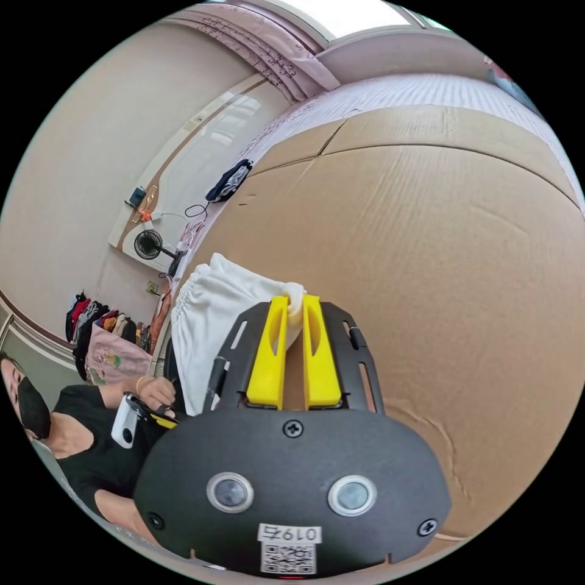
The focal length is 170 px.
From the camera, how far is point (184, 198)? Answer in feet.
6.7 feet.
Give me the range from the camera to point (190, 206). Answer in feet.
7.0 feet.
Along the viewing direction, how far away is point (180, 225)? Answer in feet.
7.1 feet.
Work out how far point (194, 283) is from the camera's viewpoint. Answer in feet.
2.3 feet.
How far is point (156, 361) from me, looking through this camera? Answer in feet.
7.4 feet.
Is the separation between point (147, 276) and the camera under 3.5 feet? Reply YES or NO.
NO.
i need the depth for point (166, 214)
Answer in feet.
6.5 feet.
